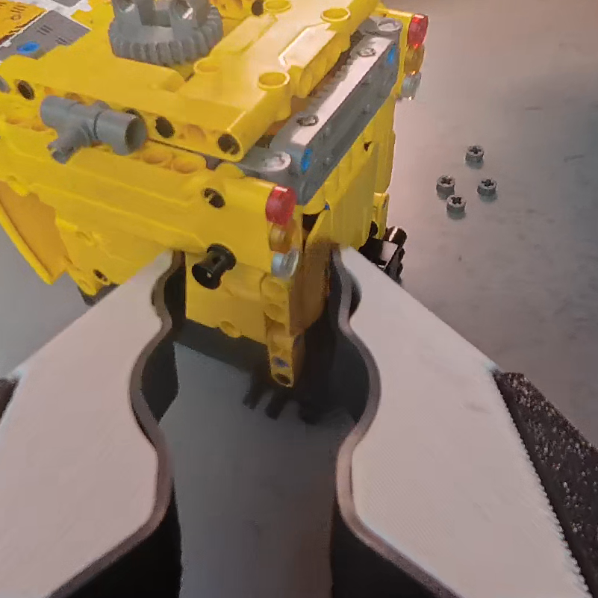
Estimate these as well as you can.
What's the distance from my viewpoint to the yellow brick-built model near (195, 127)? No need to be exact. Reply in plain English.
Close to 12 cm.
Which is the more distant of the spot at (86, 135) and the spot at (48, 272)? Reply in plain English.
The spot at (48, 272) sits farther back.
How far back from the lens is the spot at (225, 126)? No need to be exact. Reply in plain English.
It's roughly 12 cm from the lens.
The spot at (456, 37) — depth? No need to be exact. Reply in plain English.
About 33 cm.
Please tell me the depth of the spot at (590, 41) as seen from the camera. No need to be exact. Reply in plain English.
Maybe 32 cm.
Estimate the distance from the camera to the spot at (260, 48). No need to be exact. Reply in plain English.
I'd estimate 14 cm.
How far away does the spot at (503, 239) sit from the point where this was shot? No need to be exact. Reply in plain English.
It's roughly 24 cm from the lens.
